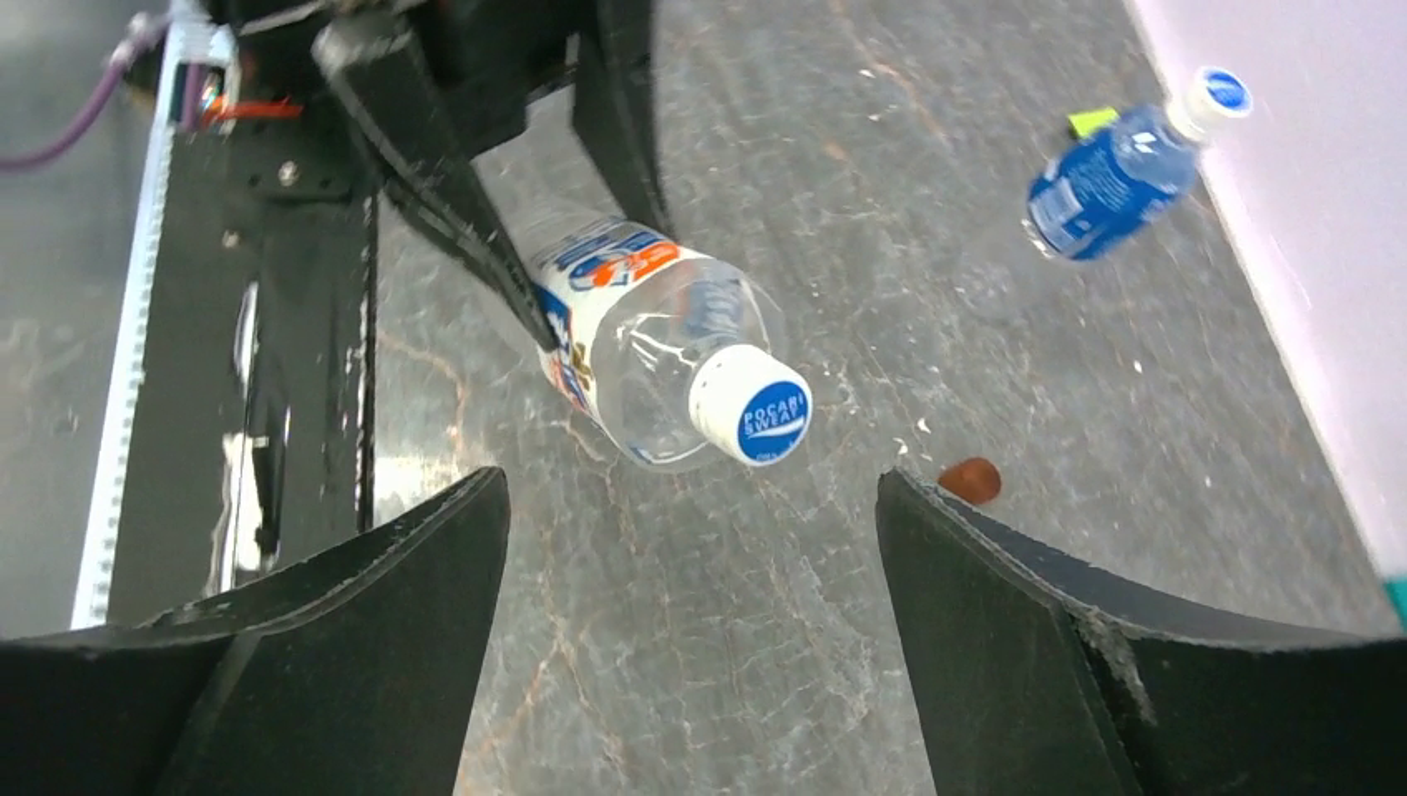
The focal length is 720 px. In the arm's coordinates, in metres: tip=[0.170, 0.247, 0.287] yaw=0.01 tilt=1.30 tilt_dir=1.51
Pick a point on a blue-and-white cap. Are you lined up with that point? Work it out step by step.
Blue-and-white cap: at (749, 397)
Spot straight below the gripper: (580, 619)
Offset right in the picture ≈ 0.021 m
Offset up in the picture ≈ 0.033 m
Picture right, in the arm's axes = (cos(yaw), sin(yaw)) = (cos(0.01), sin(0.01)) = (1.000, 0.010)
Picture up, in the arm's axes = (-sin(yaw), cos(yaw)) = (-0.010, 1.000)
Move = offset right × picture right + offset up × picture up = 0.021 × (1.000, 0.010) + 0.033 × (-0.010, 1.000) = (0.021, 0.033) m
Target = tip + move = (0.170, 0.247) + (0.021, 0.033) = (0.191, 0.280) m
Length of the move = √(0.021² + 0.033²) = 0.039 m
Lined up (within 0.02 m)? 0.039 ≥ 0.02, so no
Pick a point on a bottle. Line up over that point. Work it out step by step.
Bottle: at (1115, 181)
Spot straight below the gripper: (580, 619)
Offset right in the picture ≈ 0.264 m
Offset up in the picture ≈ 0.220 m
Picture right, in the arm's axes = (cos(yaw), sin(yaw)) = (cos(0.01), sin(0.01)) = (1.000, 0.010)
Picture up, in the arm's axes = (-sin(yaw), cos(yaw)) = (-0.010, 1.000)
Move = offset right × picture right + offset up × picture up = 0.264 × (1.000, 0.010) + 0.220 × (-0.010, 1.000) = (0.262, 0.223) m
Target = tip + move = (0.170, 0.247) + (0.262, 0.223) = (0.432, 0.470) m
Length of the move = √(0.262² + 0.223²) = 0.344 m
Lined up already (within 0.02 m)? 0.344 ≥ 0.02, so no
